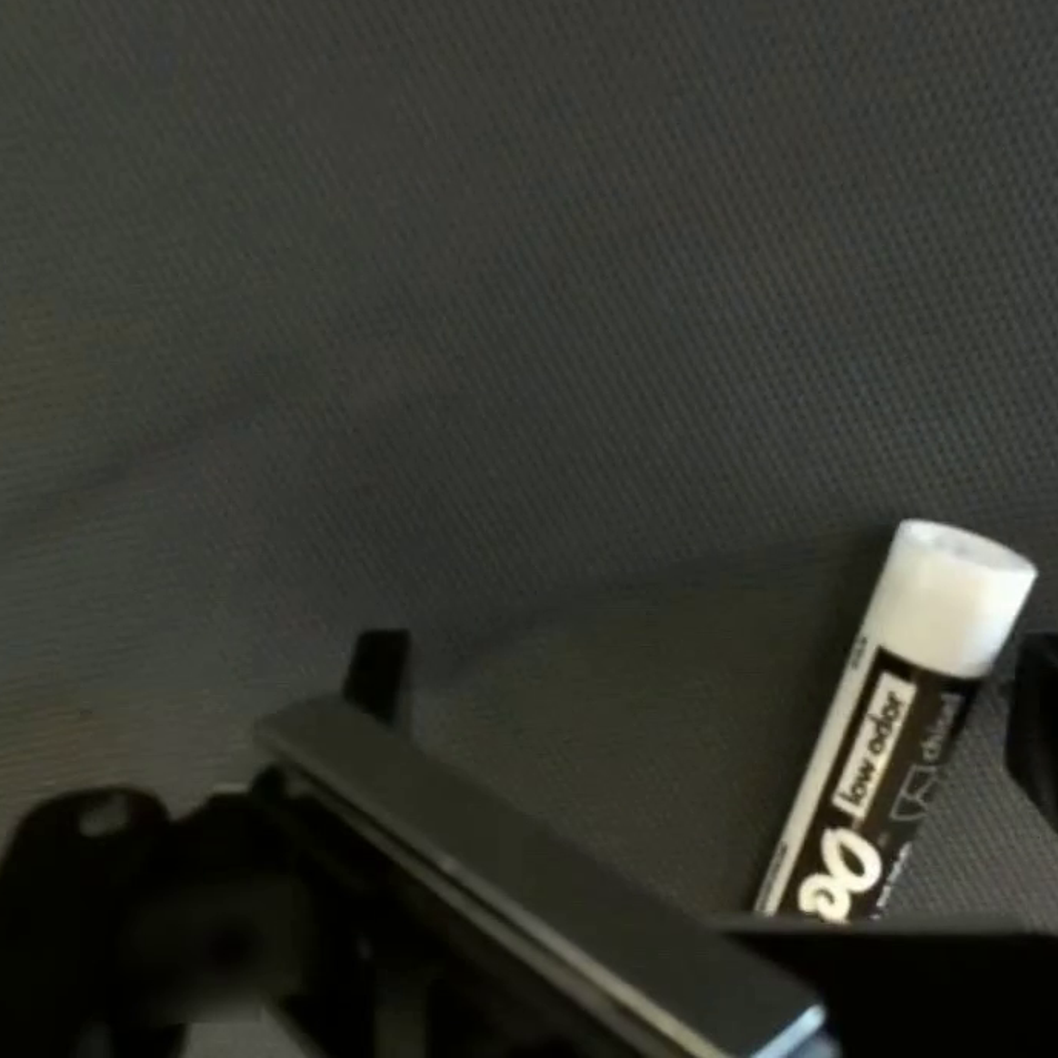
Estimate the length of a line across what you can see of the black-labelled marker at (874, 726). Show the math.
True size ≈ 1.8 cm
Endpoints: (828, 708), (948, 756)
Size in pixels = sqrt((948 - 828)^2 + (756 - 708)^2) = 129 px
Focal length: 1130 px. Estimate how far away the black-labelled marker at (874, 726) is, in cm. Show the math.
Distance = focal length * true size / size in pixels = 1130 * 1.8 / 129 = 15.8 cm
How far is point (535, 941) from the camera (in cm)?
8.2
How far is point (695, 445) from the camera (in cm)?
16.1
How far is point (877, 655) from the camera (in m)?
0.162
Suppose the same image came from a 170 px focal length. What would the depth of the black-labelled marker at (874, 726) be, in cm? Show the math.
Distance = focal length * true size / size in pixels = 170 * 1.8 / 129 = 2.4 cm
